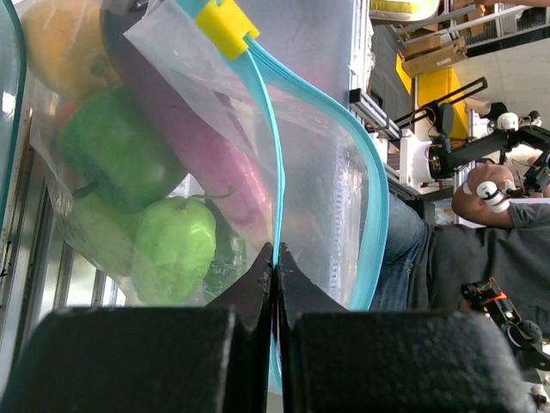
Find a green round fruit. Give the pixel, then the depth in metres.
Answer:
[172, 246], 0.178 metres

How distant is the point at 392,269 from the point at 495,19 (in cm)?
368.1

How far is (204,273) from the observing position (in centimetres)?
18.2

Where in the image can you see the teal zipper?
(277, 172)

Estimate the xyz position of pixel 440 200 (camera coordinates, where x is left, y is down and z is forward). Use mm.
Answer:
(-1386, -77, 2851)

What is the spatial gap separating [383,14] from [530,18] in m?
3.067

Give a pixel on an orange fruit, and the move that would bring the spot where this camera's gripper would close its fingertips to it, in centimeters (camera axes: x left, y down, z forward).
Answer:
(60, 43), offset (11.7, -10.8, 3.3)

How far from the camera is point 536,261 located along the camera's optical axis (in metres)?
0.919

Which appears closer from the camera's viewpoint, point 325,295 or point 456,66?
point 325,295

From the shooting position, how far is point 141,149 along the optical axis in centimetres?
17.4

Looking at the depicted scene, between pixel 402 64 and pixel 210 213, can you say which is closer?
pixel 210 213

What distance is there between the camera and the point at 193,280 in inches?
7.22

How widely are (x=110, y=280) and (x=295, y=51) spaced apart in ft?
1.474

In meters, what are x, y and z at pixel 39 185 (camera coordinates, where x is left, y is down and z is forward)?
(0.192, -0.019, 0.267)

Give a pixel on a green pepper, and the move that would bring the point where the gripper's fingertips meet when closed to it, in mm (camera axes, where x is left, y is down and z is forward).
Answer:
(111, 156), offset (88, -46, 31)

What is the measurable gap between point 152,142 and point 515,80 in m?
4.941

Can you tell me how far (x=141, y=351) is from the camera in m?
0.032

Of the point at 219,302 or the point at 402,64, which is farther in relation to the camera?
the point at 402,64

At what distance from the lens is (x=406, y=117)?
2676mm

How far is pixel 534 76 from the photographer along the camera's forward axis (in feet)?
12.533

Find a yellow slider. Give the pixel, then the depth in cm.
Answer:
(224, 26), 10.3 cm

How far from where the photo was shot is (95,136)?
0.179 meters

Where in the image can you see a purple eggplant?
(220, 168)
